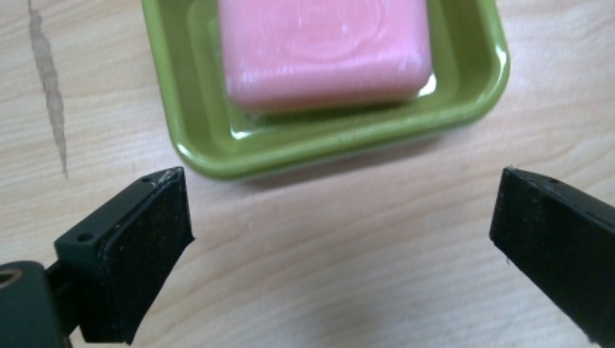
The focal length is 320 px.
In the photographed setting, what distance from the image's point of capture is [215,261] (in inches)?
5.89

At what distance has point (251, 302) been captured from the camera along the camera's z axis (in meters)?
0.149

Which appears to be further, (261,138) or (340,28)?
(261,138)

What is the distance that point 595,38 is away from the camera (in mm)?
143

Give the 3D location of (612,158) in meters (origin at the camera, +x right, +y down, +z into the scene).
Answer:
(0.139, -0.007, 0.143)

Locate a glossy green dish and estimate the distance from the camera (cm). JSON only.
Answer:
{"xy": [479, 93], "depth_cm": 11.4}

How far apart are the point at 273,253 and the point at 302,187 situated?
34 mm

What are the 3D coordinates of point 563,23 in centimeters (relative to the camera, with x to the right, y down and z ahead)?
(11.8, -7.0, 14.4)

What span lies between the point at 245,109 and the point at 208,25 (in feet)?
0.178

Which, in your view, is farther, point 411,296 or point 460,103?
point 411,296

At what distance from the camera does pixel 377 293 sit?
0.145m

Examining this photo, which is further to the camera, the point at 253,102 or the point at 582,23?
the point at 582,23

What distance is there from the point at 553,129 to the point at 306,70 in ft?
0.393

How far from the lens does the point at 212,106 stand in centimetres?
13.9

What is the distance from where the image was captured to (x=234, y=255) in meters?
0.149

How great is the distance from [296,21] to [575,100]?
0.436 ft

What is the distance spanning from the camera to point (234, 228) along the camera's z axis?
0.150 metres

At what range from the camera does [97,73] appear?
0.157 metres
